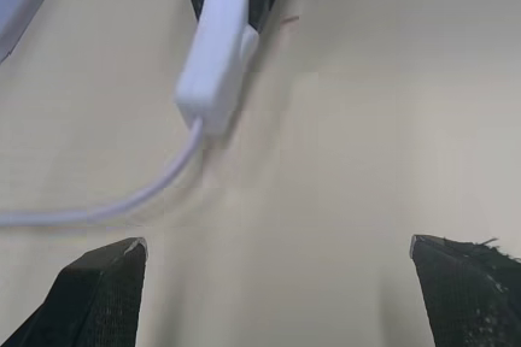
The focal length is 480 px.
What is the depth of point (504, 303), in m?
0.069
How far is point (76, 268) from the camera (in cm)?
8.1
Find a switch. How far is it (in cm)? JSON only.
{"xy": [215, 45], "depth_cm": 15.0}
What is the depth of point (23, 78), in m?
0.222
